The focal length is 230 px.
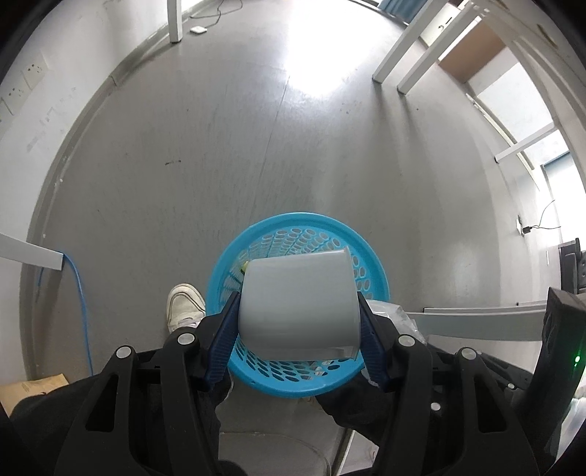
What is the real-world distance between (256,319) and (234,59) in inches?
38.04

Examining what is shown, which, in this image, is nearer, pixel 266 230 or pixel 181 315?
pixel 266 230

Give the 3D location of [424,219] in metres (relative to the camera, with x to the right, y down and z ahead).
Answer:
(0.444, -0.081, 0.685)

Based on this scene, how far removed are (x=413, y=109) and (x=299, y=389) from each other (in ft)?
3.859

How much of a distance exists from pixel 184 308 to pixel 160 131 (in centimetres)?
50.5

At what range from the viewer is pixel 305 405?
18.19 inches

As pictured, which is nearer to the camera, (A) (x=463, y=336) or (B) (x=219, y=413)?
(A) (x=463, y=336)

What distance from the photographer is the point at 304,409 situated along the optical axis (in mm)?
459

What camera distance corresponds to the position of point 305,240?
1.216 feet

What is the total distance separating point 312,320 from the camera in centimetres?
9.5

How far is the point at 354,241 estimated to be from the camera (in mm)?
339

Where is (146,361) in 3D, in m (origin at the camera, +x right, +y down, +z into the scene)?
(-0.054, 0.044, 0.062)

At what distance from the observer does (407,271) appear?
0.618m

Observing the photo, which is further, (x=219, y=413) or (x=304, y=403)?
(x=304, y=403)

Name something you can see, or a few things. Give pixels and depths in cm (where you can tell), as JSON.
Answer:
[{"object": "round blue perforated basket", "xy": [293, 222], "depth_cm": 31.4}, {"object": "blue cable", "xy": [83, 301]}, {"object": "white shoe", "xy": [185, 304], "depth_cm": 40.9}, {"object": "pale grey plastic tub", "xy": [297, 293], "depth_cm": 10.3}]

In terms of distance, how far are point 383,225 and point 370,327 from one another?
0.601 m

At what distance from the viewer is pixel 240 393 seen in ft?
1.421

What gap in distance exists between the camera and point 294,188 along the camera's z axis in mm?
585
